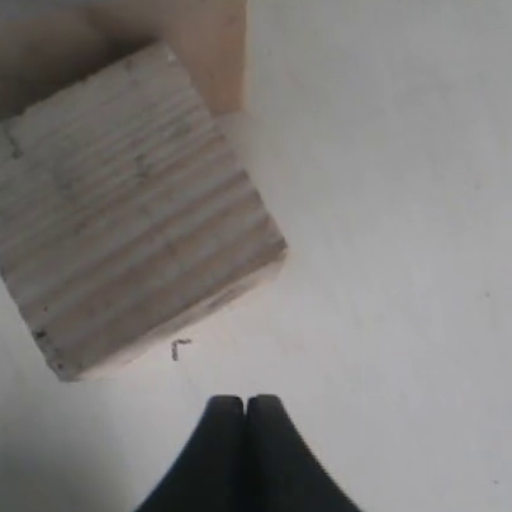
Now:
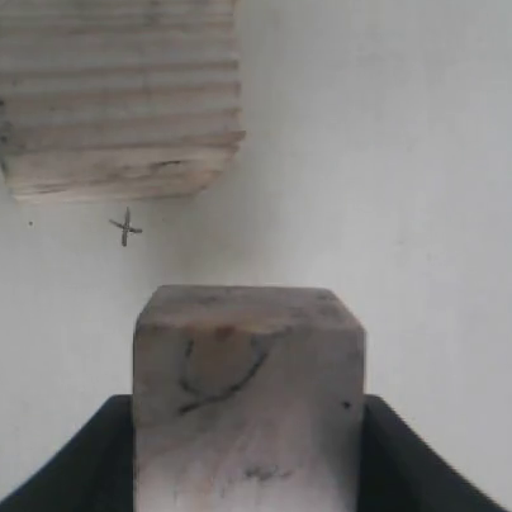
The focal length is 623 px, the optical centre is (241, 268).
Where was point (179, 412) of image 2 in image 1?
out of view
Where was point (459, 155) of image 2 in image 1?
out of view
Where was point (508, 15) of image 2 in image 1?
out of view
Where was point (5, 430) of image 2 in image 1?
out of view
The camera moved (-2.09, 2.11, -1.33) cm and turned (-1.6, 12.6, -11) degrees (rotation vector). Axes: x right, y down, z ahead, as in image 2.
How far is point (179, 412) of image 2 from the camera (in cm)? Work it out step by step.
In image 1: out of view, so can't triangulate
Estimated depth ≈ 9.8 cm
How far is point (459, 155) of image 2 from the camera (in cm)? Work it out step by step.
In image 1: out of view, so can't triangulate
Estimated depth ≈ 19.7 cm
